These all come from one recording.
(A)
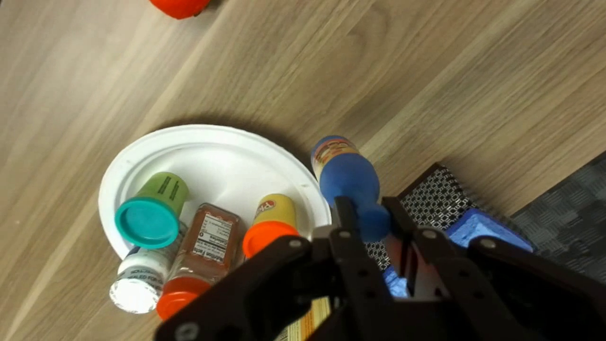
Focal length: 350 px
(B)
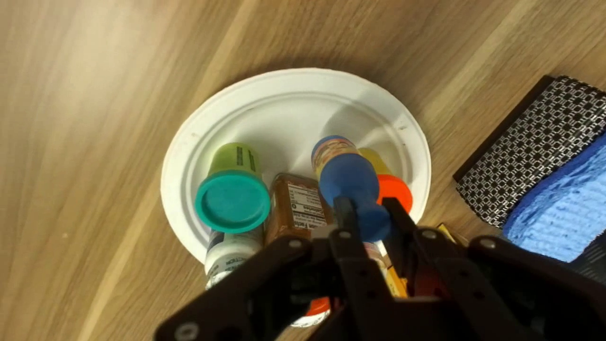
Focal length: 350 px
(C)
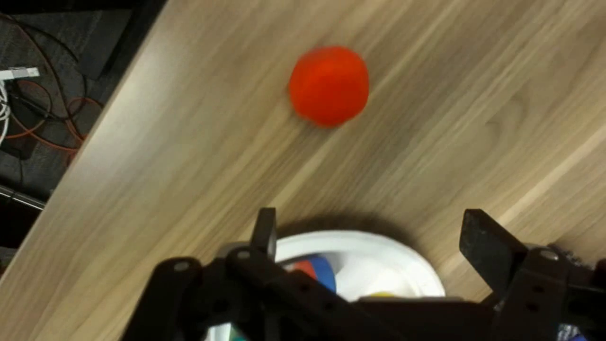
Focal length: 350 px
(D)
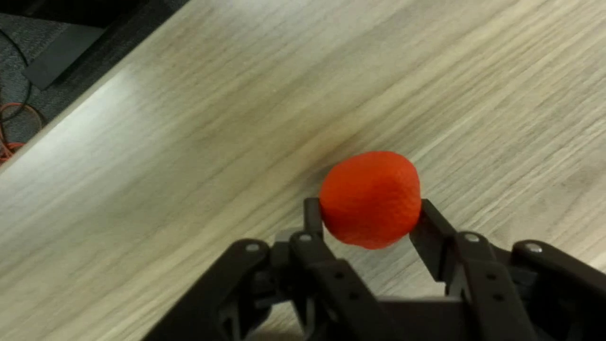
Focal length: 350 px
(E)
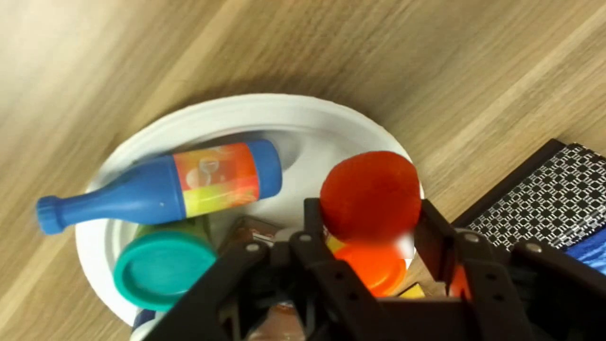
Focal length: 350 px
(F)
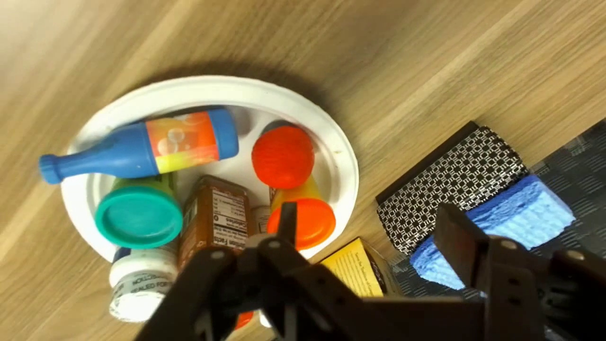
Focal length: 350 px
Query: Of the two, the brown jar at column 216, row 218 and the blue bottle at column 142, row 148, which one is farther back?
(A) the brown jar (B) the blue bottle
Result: (A) the brown jar
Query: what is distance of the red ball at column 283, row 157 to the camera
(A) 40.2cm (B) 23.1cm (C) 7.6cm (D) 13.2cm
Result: (B) 23.1cm
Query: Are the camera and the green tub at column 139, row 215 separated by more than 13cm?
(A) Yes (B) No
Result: (A) Yes
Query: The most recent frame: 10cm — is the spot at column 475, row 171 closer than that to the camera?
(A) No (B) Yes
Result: (A) No
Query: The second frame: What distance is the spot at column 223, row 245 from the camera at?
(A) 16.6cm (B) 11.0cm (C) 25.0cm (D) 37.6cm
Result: (C) 25.0cm
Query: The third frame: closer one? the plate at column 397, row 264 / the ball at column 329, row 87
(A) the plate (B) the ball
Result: (B) the ball
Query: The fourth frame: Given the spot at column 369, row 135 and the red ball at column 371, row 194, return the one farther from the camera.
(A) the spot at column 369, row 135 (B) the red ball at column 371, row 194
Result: (A) the spot at column 369, row 135
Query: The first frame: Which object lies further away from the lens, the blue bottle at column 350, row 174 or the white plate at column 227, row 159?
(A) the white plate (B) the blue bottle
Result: (A) the white plate
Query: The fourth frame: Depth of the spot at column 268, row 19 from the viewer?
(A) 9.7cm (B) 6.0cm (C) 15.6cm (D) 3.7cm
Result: (C) 15.6cm
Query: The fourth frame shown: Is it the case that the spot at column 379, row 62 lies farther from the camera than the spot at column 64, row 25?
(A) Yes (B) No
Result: (B) No
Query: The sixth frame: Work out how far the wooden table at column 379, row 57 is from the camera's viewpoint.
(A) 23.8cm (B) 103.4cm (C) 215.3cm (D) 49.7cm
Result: (A) 23.8cm
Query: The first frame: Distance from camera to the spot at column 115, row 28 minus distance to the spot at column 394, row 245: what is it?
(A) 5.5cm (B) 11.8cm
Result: (B) 11.8cm
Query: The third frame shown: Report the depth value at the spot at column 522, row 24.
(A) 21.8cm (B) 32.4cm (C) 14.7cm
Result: (A) 21.8cm
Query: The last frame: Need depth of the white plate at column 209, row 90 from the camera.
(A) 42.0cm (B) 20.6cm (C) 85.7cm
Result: (B) 20.6cm
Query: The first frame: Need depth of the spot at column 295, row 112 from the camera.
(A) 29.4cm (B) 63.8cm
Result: (A) 29.4cm
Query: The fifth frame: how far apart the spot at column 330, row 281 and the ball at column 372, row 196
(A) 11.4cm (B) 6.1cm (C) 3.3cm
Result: (B) 6.1cm
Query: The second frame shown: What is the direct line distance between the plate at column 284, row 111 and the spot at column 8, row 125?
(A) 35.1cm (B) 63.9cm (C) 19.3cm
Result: (C) 19.3cm
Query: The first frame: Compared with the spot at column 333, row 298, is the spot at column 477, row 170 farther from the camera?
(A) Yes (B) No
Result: (A) Yes
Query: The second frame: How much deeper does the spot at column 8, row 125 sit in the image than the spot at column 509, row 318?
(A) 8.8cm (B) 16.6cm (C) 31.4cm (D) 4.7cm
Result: (B) 16.6cm
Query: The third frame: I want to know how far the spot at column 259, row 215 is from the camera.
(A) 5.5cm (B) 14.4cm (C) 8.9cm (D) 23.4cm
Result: (B) 14.4cm
